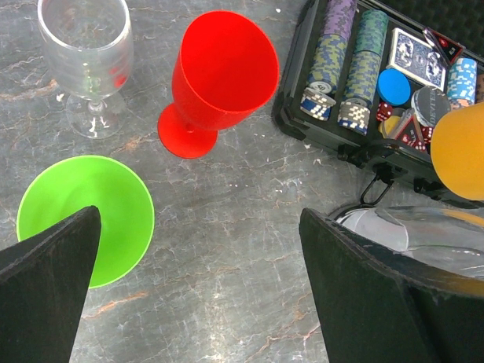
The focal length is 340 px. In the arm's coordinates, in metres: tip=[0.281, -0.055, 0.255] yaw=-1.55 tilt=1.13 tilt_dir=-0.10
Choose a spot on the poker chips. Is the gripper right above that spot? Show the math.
Poker chips: pixel (338, 57)
Going straight down, the gripper lands at: (149, 241)
Error right in the picture: about 0.214 m
Error up in the picture: about 0.219 m
Picture right, in the arm's axes = (cos(yaw), sin(yaw)) = (cos(-1.55), sin(-1.55)) = (0.021, -1.000)
Picture up, in the arm's axes = (-sin(yaw), cos(yaw)) = (1.000, 0.021)
Move = error right * picture right + error up * picture up = 0.214 * (0.021, -1.000) + 0.219 * (1.000, 0.021) = (0.223, -0.209) m
Goal = tip + move = (0.281, -0.055) + (0.223, -0.209) = (0.504, -0.264) m
Distance to move = sqrt(0.223^2 + (-0.209)^2) = 0.306 m
Lined up (within 0.02 m)? 0.306 >= 0.02, so no
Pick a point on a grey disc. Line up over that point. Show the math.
Grey disc: pixel (430, 103)
Going straight down, the gripper lands at: (149, 241)
Error right in the picture: about 0.358 m
Error up in the picture: about 0.180 m
Picture right, in the arm's axes = (cos(yaw), sin(yaw)) = (cos(-1.55), sin(-1.55)) = (0.021, -1.000)
Picture up, in the arm's axes = (-sin(yaw), cos(yaw)) = (1.000, 0.021)
Move = error right * picture right + error up * picture up = 0.358 * (0.021, -1.000) + 0.180 * (1.000, 0.021) = (0.188, -0.354) m
Goal = tip + move = (0.281, -0.055) + (0.188, -0.354) = (0.469, -0.409) m
Distance to move = sqrt(0.188^2 + (-0.354)^2) = 0.401 m
Lined up before moving (within 0.02 m)? 0.401 >= 0.02, so no
